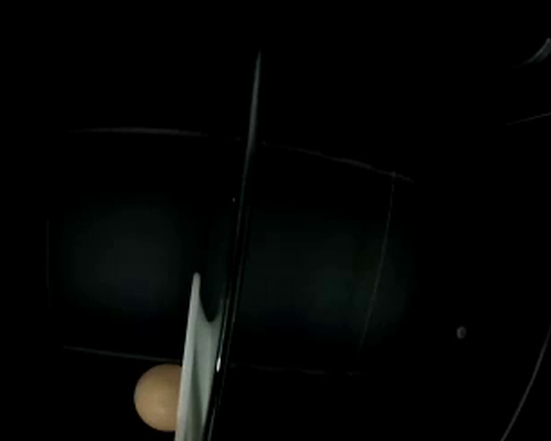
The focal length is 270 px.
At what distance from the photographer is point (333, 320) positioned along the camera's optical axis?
0.375 metres

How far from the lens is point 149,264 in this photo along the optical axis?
1.016 ft

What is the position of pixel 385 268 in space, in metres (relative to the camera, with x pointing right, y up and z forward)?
(0.160, -0.062, 0.402)

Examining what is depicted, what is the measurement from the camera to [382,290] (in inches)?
15.71

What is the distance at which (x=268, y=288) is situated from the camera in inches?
13.79

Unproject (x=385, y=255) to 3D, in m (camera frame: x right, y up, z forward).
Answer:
(0.158, -0.044, 0.402)

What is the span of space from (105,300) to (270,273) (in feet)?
0.718

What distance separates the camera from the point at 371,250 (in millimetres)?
396

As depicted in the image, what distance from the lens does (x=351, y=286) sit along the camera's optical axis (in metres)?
0.385

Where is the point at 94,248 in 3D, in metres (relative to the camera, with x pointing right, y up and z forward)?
(-0.223, -0.024, 0.293)

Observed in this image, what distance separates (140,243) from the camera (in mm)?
309

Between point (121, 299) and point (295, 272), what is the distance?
230mm

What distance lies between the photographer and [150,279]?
30.9cm

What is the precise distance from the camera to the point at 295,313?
0.359m

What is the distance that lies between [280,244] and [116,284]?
0.716 feet
